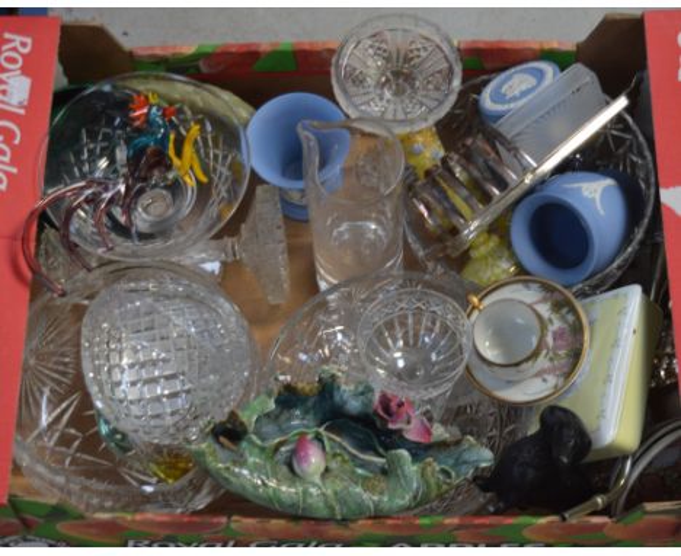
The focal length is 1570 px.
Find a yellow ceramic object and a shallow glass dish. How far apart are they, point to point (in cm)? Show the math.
Yellow ceramic object: at (616, 371), depth ≈ 129.7 cm
Shallow glass dish: at (342, 351), depth ≈ 134.5 cm
Offset across the image ≈ 22.7 cm
Depth offset = 134.5 - 129.7 = 4.8 cm
Straight-line distance = √(offset across the image² + depth offset²) = √(22.7² + 4.8²) = 23.2 cm
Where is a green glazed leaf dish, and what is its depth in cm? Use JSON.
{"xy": [336, 451], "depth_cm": 120.4}
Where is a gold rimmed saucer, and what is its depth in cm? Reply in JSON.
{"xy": [552, 350], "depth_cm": 132.4}
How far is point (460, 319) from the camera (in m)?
1.317
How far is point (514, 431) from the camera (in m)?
1.337
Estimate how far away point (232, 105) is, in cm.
140.9
